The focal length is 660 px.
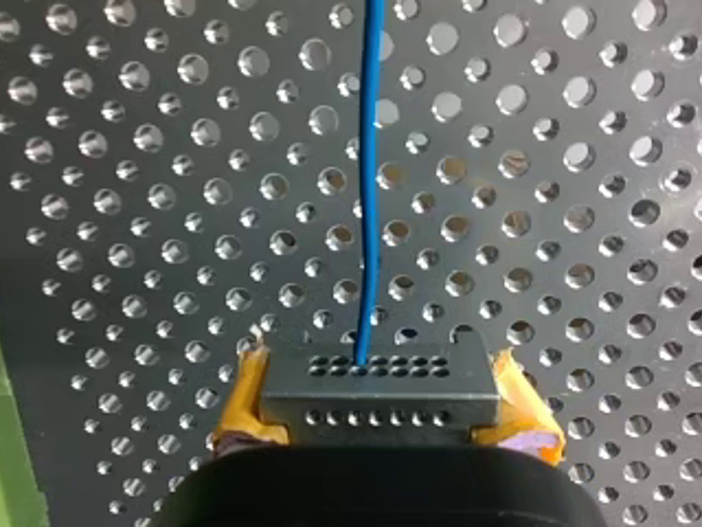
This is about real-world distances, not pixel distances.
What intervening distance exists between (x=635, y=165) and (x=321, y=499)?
17.2cm

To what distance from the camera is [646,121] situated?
0.20m

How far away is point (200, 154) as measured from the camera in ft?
0.74

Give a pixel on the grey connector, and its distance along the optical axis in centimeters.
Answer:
(382, 385), 11.0 centimeters

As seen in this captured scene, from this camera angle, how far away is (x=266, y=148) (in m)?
0.22

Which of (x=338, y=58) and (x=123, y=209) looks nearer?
(x=338, y=58)

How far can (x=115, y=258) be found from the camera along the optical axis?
0.24 m

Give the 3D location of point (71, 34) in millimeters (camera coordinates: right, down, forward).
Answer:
(-90, -74, 218)

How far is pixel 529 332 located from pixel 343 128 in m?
0.10

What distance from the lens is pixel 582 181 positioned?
21.2cm

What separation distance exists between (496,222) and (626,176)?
4.3 centimetres

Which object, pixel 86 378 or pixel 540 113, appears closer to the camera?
pixel 540 113

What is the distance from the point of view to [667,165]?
207 millimetres

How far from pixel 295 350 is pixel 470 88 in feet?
0.39

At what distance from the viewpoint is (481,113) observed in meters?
0.21

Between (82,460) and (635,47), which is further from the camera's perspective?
(82,460)

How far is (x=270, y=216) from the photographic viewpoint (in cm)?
22.9

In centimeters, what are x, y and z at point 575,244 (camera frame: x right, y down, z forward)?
(7.5, -0.6, 21.9)

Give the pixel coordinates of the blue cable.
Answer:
[371, 165]
